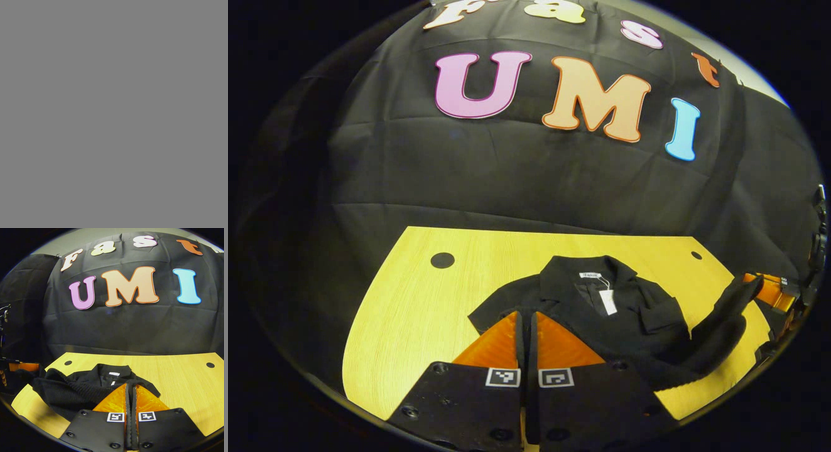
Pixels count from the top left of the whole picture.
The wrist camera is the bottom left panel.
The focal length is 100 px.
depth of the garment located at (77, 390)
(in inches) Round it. 6 inches
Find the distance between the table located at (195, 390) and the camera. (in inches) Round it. 10 inches
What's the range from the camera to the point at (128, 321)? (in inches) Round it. 26 inches
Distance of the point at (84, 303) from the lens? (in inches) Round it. 29 inches
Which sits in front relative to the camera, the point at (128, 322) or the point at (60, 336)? The point at (128, 322)
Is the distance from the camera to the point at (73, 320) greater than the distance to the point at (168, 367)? Yes
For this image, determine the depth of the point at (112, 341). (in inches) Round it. 30 inches
